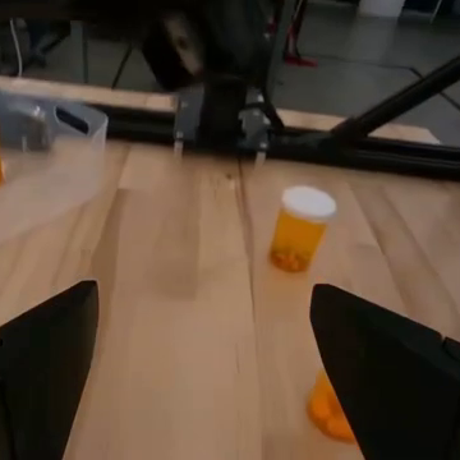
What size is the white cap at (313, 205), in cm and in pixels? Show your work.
True size ≈ 4.5 cm
Edges: (282, 194), (334, 212)
Apparent size = √((334 − 282)² + (212 − 194)²) = 55 px
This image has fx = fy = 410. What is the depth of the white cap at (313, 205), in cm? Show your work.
Distance from the camera = focal length × true size ÷ apparent size = 410 × 4.5 ÷ 55 = 33.5 cm
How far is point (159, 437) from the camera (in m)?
0.248
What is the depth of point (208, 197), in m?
0.463
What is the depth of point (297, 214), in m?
0.346
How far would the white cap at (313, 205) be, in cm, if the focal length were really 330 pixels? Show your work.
Distance from the camera = focal length × true size ÷ apparent size = 330 × 4.5 ÷ 55 = 27.0 cm
